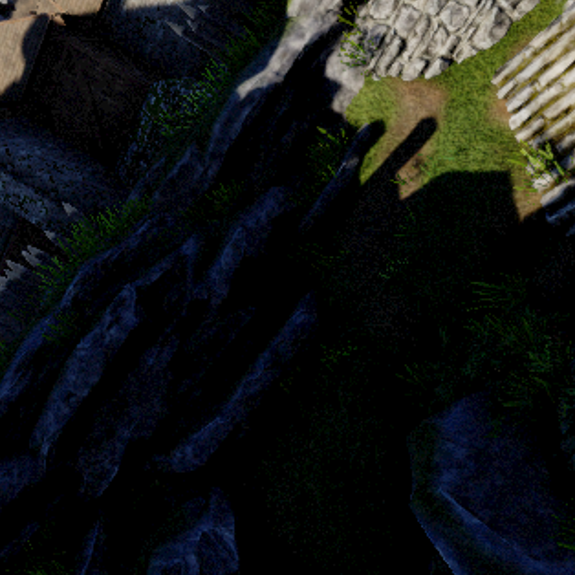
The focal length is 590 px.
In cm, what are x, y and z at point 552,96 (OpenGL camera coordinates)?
(418, 308, -972)

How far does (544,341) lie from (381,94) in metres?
6.27

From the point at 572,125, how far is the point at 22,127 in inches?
627

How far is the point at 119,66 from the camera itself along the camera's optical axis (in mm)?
18019

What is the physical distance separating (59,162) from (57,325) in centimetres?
959

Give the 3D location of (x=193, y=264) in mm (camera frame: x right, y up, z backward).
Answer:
(-1700, 411, -10183)

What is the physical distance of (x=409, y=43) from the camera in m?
11.6

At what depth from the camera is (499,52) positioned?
11155mm

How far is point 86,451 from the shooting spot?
899 cm

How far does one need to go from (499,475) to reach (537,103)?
20.2ft

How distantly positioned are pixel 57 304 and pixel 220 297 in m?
2.91

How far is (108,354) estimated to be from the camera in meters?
8.82

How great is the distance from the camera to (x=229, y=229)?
10.8m

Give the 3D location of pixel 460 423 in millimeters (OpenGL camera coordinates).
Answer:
(2160, -1729, -7718)

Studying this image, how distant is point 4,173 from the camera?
54.0 ft

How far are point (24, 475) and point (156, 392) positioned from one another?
2304 mm

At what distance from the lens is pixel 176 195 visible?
12.0m

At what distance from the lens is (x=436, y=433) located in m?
7.44
